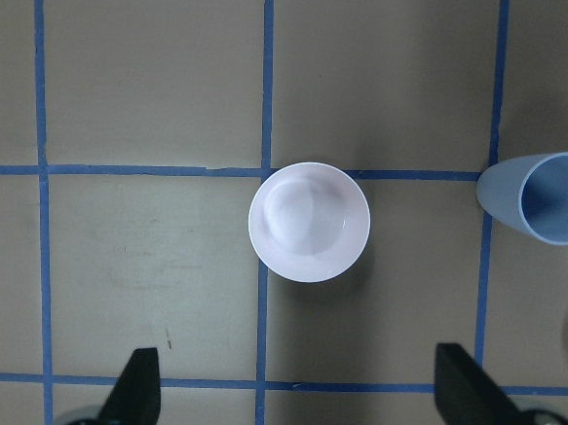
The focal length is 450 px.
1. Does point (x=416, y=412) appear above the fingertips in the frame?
No.
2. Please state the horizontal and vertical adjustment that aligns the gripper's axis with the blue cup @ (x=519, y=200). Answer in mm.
Shift 210 mm to the right and 27 mm up.
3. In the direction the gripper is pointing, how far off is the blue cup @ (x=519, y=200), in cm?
Roughly 22.7 cm.
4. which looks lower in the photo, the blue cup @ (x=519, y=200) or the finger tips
The finger tips are lower in the photo.
